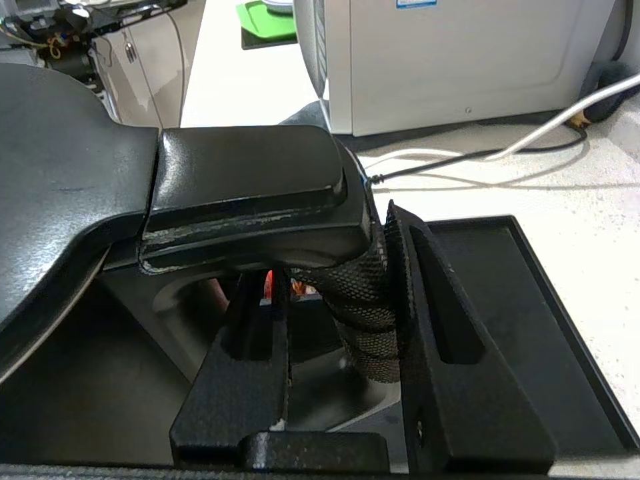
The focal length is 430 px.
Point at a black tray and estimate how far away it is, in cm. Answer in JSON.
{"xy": [489, 254], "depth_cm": 43.3}
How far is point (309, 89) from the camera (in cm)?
77.6
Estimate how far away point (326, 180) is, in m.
0.079
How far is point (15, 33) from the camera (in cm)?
128.2
